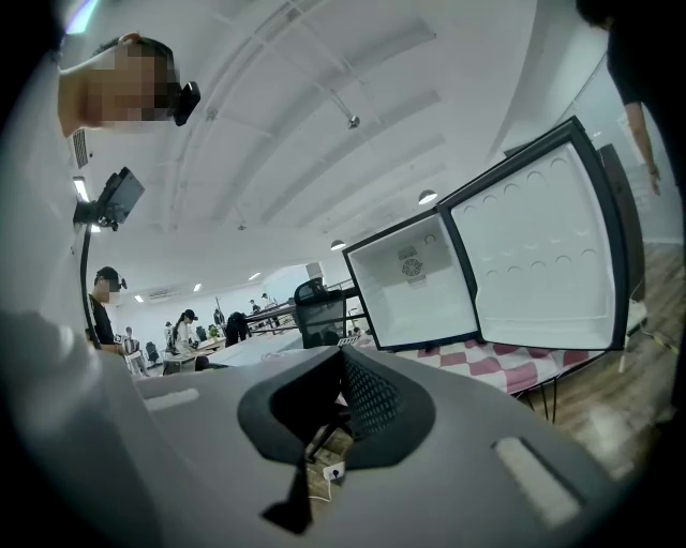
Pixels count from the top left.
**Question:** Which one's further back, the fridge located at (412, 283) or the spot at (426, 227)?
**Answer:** The fridge located at (412, 283)

